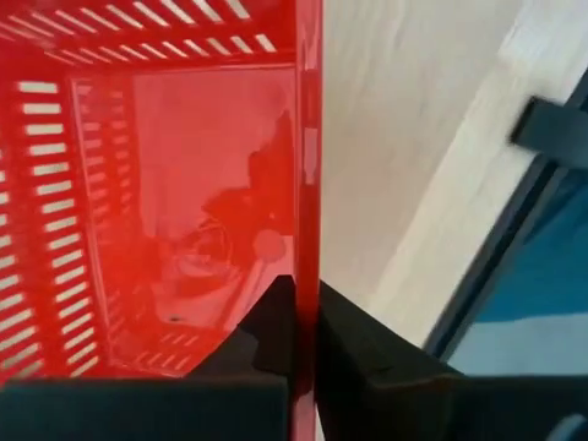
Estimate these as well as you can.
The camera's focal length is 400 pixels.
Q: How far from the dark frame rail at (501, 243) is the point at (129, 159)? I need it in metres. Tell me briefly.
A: ~0.213 m
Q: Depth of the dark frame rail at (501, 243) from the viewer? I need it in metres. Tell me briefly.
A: Close to 0.245 m.
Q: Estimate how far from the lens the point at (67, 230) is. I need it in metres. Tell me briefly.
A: Looks like 0.162 m.
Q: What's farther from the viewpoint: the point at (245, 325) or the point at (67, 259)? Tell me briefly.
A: Looks like the point at (67, 259).
